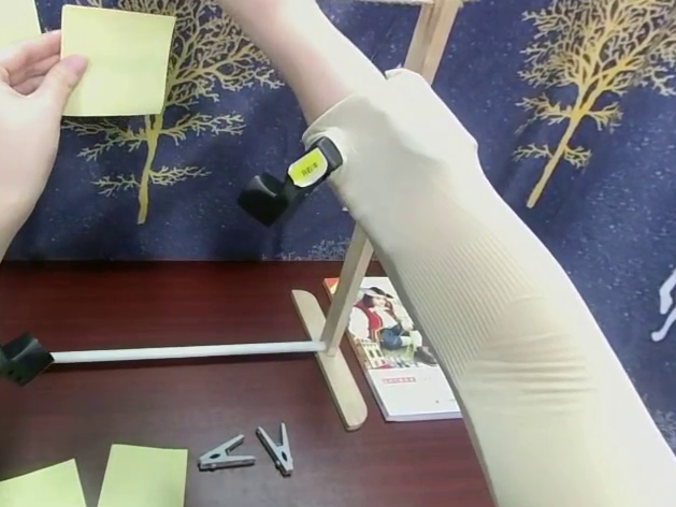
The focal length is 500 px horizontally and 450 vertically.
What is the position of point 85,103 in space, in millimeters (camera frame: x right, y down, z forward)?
(-167, -113, 307)

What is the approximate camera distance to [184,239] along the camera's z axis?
0.691m

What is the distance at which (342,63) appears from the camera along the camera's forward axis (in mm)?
251

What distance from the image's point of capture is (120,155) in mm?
576

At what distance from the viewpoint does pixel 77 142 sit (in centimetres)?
55.0

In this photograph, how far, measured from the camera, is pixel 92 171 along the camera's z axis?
576 mm

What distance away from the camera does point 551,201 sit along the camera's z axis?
2.694ft

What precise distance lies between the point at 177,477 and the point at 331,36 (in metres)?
0.447

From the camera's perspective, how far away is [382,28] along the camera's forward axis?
55.0cm

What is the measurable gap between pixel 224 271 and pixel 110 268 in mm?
169

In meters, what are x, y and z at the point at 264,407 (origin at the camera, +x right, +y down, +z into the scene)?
(-0.080, 0.189, 0.560)

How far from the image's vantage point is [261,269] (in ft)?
2.493

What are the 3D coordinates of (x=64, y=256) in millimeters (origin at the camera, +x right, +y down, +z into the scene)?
(-379, 7, 645)

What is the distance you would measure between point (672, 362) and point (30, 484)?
623 millimetres

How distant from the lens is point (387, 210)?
0.260m
